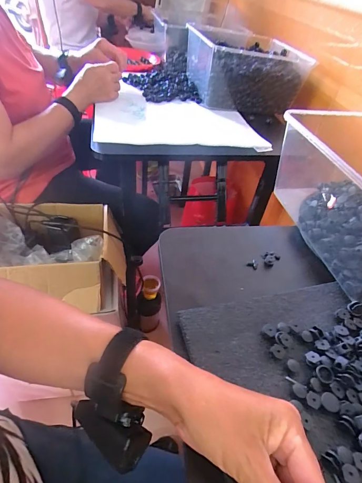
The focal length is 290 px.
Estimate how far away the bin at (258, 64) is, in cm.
90.0
